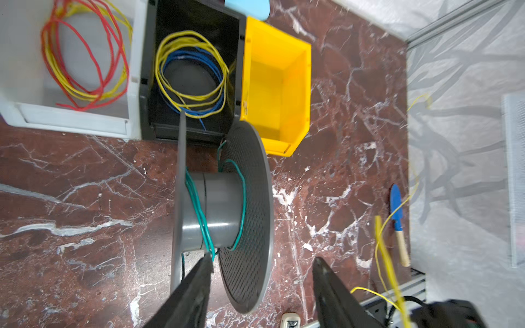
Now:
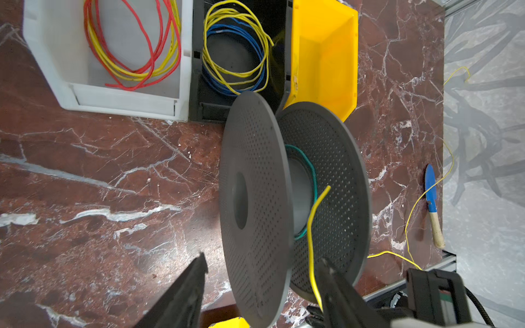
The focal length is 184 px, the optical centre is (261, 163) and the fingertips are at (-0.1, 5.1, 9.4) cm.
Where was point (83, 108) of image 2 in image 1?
[31, 125]
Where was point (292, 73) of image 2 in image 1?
[243, 98]
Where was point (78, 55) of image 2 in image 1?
[31, 77]
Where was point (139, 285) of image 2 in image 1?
[81, 302]
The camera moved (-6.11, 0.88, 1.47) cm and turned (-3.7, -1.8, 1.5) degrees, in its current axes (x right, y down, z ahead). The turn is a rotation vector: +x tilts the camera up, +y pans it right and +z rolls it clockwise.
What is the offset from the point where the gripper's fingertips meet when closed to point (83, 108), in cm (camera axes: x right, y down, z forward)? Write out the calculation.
Same point in image 1: (31, 125)
Lens distortion: small
Corrected for the turn = (31, 125) rotated by (3.7, 1.8, -1.5) degrees = (41, 120)
Disparity in x = 41 - 83 = -42 px
Pixels from centre = 41 - 261 = -220 px
Depth = (focal length × move right - pixels from centre × move ahead) / disparity = (184 × (-6.11) - (-220) × 1.47) / (-42) = (-1124.24 - (-323.4)) / (-42) = -800.84 / (-42) = 19.1 cm
Right of the camera ≈ -18.5 cm
Down from the camera ≈ -5.4 cm
From the fingertips = (right, down, depth) - fingertips = (-18.5, -5.4, 19.1) - (-0.1, 5.1, 9.4) = (-18.4, -10.5, 9.7) cm
Between the fingers? no
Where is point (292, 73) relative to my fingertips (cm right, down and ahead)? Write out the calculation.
Same point in image 1: (243, 98)
Lens distortion: small
Corrected for the turn = (243, 98) rotated by (3.7, 1.8, -1.5) degrees = (247, 85)
Disparity in x = 247 - 292 = -45 px
Pixels from centre = 247 - 261 = -14 px
Depth = (focal length × move right - pixels from centre × move ahead) / disparity = (184 × (-6.11) - (-14) × 1.47) / (-45) = (-1124.24 - (-20.58)) / (-45) = -1103.66 / (-45) = 24.5 cm
Right of the camera ≈ 4.2 cm
Down from the camera ≈ -11.2 cm
From the fingertips = (right, down, depth) - fingertips = (4.2, -11.2, 24.5) - (-0.1, 5.1, 9.4) = (4.3, -16.3, 15.1) cm
Between the fingers? no
